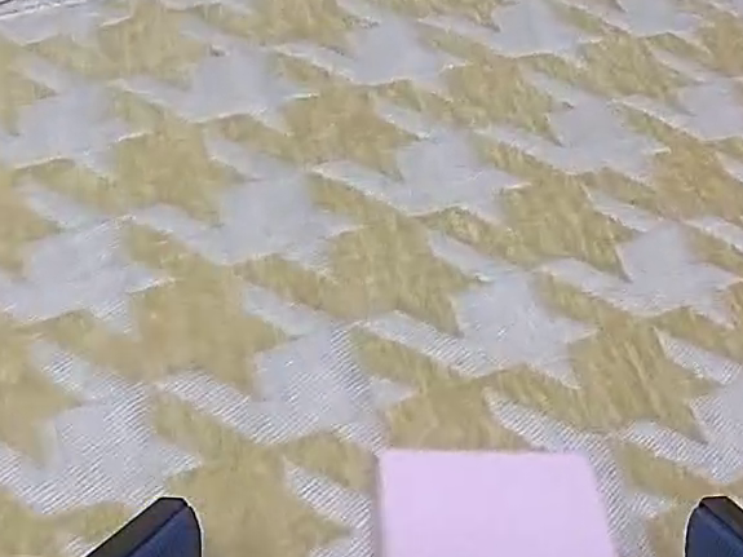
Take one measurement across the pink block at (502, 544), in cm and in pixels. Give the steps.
Real size ≈ 4.0 cm
Opposite edges: (381, 548), (610, 541)
Size in pixels = sqrt((610 - 381)^2 + (548 - 541)^2) = 229 px
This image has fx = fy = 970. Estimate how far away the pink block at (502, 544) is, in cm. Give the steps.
Depth = focal length * real size / size in pixels = 970 * 4.0 / 229 = 16.9 cm
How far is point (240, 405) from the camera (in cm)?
18.6
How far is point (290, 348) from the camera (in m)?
0.20
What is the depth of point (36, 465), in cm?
17.0
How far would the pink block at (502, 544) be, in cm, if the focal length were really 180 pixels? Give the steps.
Depth = focal length * real size / size in pixels = 180 * 4.0 / 229 = 3.1 cm
